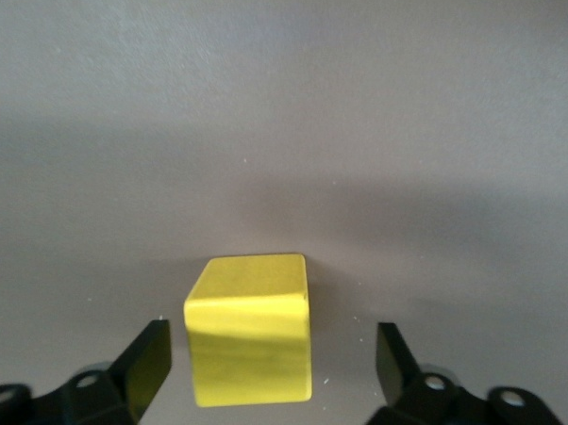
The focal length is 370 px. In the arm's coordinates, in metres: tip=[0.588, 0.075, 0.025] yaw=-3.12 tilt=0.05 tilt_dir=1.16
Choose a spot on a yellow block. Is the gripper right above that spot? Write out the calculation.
Yellow block: pixel (249, 340)
Going straight down, the gripper lands at: (277, 333)
Error right in the picture ≈ -0.010 m
Error up in the picture ≈ 0.005 m
Picture right, in the arm's axes = (cos(yaw), sin(yaw)) = (cos(-3.12), sin(-3.12)) = (-1.000, -0.022)
Picture up, in the arm's axes = (-sin(yaw), cos(yaw)) = (0.022, -1.000)
Move = error right * picture right + error up * picture up = -0.010 * (-1.000, -0.022) + 0.005 * (0.022, -1.000) = (0.010, -0.005) m
Target = tip + move = (0.588, 0.075) + (0.010, -0.005) = (0.598, 0.070) m
Length of the move = sqrt(0.010^2 + (-0.005)^2) = 0.011 m
Lined up (within 0.02 m)? 0.011 < 0.02, so yes
